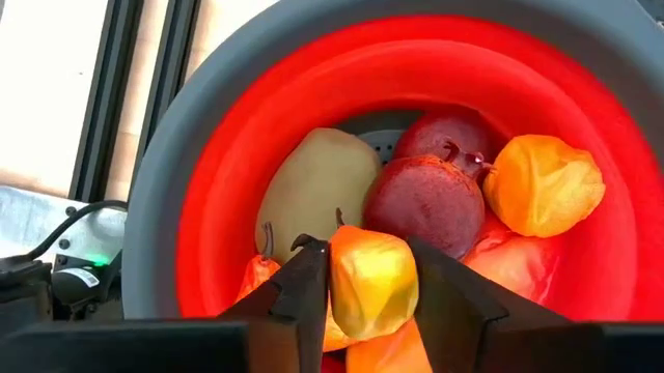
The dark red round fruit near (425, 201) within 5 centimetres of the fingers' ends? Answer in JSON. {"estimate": true}
